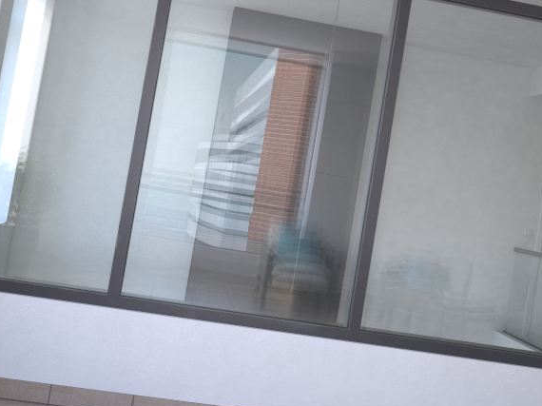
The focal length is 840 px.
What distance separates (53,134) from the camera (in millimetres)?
4213

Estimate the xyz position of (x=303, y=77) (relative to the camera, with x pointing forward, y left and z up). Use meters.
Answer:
(4.34, -0.17, 0.65)

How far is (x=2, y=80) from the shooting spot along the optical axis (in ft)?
13.7

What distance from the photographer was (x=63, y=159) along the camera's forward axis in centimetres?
422

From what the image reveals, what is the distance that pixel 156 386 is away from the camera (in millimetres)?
4243

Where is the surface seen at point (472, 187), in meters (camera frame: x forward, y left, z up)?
(4.45, -1.07, 0.08)

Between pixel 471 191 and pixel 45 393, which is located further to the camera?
pixel 471 191

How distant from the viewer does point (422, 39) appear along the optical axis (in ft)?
14.4

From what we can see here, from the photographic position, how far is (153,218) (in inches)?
168

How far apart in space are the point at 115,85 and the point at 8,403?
1.62m

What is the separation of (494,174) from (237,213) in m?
1.39

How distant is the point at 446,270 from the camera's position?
14.6 feet

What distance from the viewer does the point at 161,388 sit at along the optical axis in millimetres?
4244

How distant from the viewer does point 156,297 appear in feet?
14.1

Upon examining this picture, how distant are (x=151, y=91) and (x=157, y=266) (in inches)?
34.7

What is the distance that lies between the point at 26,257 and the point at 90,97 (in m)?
0.85

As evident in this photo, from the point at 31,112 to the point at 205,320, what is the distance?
4.44ft

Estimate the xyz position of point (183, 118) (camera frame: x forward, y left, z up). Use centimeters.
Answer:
(428, 45, 43)

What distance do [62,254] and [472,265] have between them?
6.94 ft
